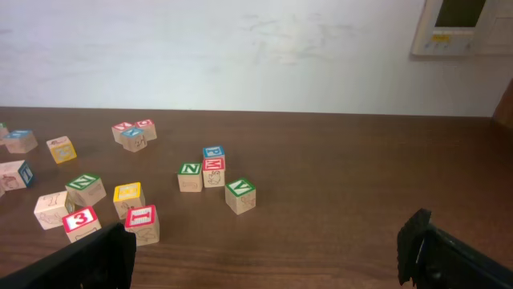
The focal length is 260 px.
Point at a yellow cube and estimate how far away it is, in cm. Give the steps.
Position in the image: (61, 148)
Opposite edges: (57, 138), (66, 160)
Span in pixels = sqrt((66 - 57)^2 + (160 - 138)^2) = 24 px
Actual span: about 4.0 cm
Distance = focal length * actual span / span in pixels = 260 * 4.0 / 24 = 43.3 cm
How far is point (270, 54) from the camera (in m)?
0.563
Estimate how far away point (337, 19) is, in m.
0.526
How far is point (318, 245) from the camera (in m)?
0.296
